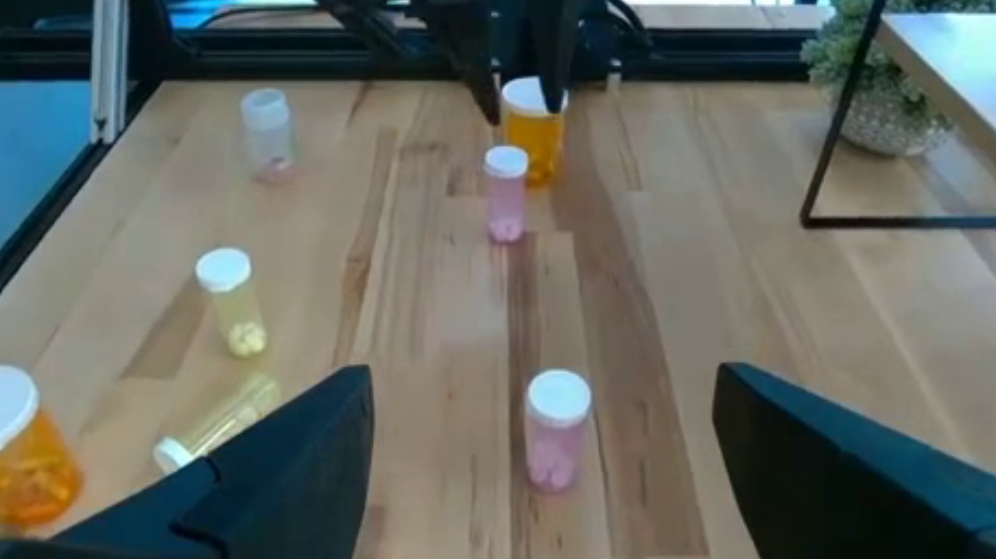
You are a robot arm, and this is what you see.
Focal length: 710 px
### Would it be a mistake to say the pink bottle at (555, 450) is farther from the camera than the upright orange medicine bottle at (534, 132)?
Yes

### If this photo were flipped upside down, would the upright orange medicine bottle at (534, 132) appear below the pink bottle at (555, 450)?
Yes

